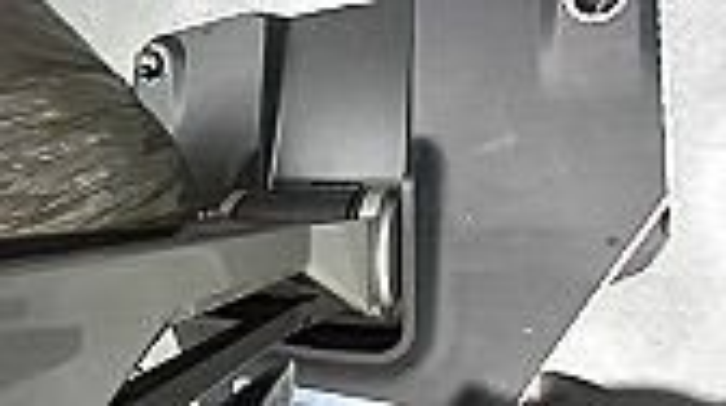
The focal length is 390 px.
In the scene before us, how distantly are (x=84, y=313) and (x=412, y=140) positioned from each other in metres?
0.316

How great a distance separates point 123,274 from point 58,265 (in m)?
0.022

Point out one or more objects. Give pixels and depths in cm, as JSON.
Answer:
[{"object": "wide dark plate", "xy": [529, 161], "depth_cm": 36.7}, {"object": "jointed bar", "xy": [218, 261], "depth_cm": 19.6}]

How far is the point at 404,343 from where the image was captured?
1.190 ft

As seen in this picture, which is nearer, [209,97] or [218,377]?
[218,377]

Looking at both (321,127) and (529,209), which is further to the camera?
(321,127)

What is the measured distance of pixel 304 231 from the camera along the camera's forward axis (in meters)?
0.265

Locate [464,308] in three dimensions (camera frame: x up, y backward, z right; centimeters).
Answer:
(-9.9, -36.5, 9.6)

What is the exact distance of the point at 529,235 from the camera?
36.0 centimetres

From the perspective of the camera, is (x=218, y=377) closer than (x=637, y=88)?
Yes

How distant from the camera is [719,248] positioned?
0.553 meters

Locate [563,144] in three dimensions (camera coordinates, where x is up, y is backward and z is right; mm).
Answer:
(54, -360, 186)

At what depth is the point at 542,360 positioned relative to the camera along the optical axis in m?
0.353

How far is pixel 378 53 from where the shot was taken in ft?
1.544

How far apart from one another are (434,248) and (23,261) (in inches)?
12.01

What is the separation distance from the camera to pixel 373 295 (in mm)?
333

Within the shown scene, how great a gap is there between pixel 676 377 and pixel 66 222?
772 mm

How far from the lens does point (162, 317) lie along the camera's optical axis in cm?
17.1
